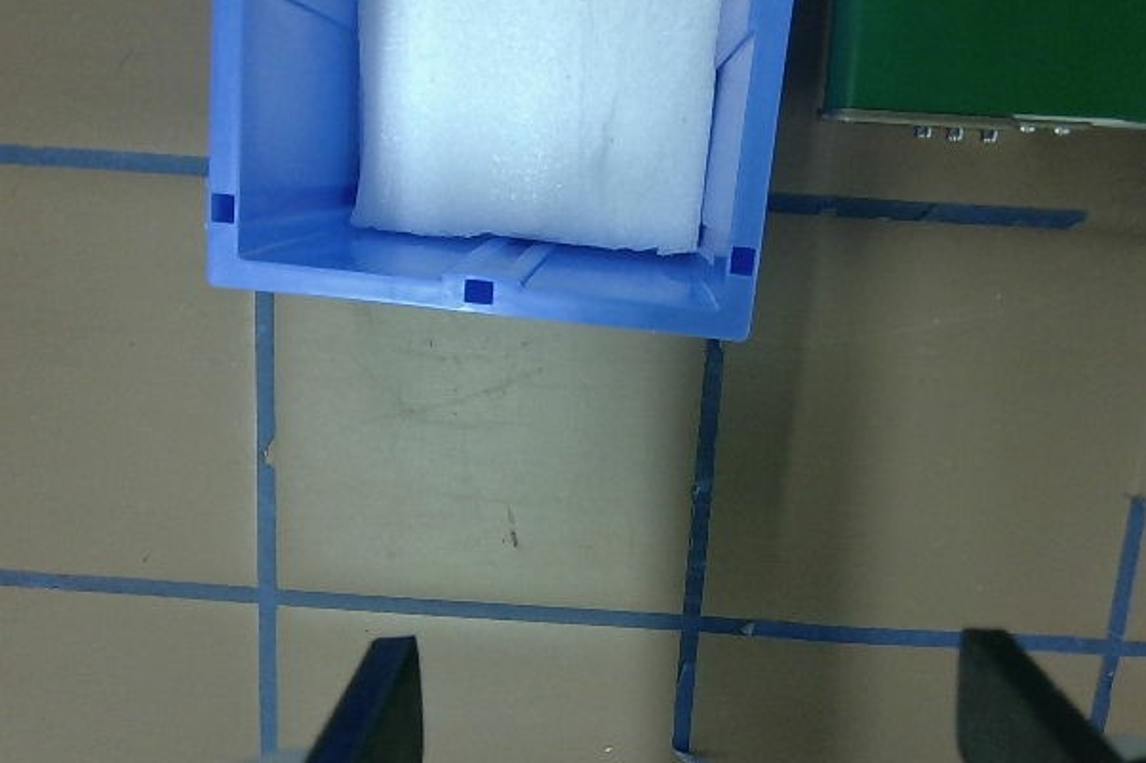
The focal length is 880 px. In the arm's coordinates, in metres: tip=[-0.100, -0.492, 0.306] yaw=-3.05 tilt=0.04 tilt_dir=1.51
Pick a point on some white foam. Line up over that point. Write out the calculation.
White foam: at (539, 14)
Going straight down, the gripper lands at: (645, 361)
Gap right in the picture: about -0.047 m
Gap up in the picture: about 0.169 m
Picture right, in the arm's axes = (cos(yaw), sin(yaw)) = (cos(-3.05), sin(-3.05)) = (-0.996, -0.091)
Picture up, in the arm's axes = (-sin(yaw), cos(yaw)) = (0.091, -0.996)
Move = gap right * picture right + gap up * picture up = -0.047 * (-0.996, -0.091) + 0.169 * (0.091, -0.996) = (0.062, -0.164) m
Target = tip + move = (-0.100, -0.492) + (0.062, -0.164) = (-0.038, -0.656) m
Length of the move = sqrt(0.062^2 + (-0.164)^2) = 0.175 m
Already lined up (within 0.02 m)? 0.175 >= 0.02, so no
